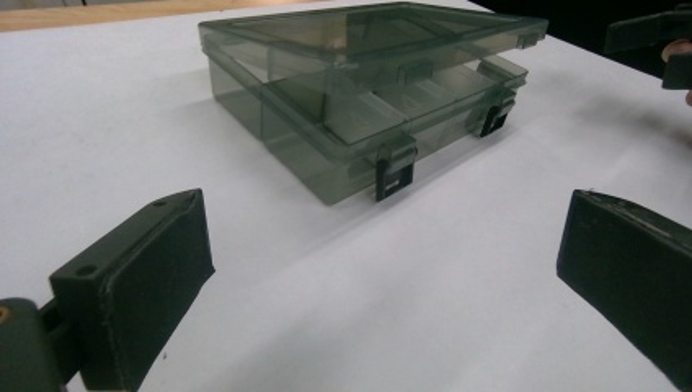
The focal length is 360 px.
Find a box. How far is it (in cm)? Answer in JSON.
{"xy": [426, 93], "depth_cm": 22.3}
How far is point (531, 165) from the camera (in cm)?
25.5
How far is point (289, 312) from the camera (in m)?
0.147
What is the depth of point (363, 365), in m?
0.136
